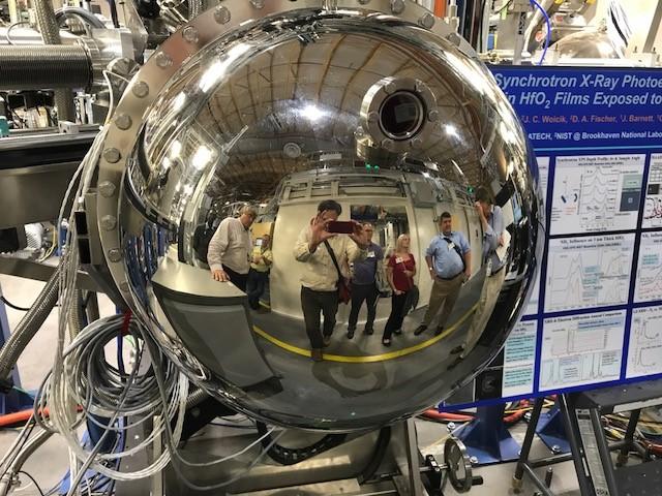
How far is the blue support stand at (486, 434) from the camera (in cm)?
193.3
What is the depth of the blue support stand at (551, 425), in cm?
204.7
